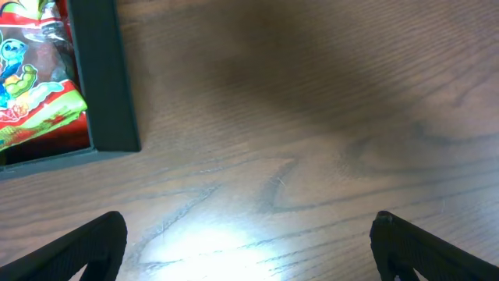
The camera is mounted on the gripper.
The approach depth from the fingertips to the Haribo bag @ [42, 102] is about 8.6 centimeters.
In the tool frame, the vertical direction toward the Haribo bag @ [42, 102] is up.
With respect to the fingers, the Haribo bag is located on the left.
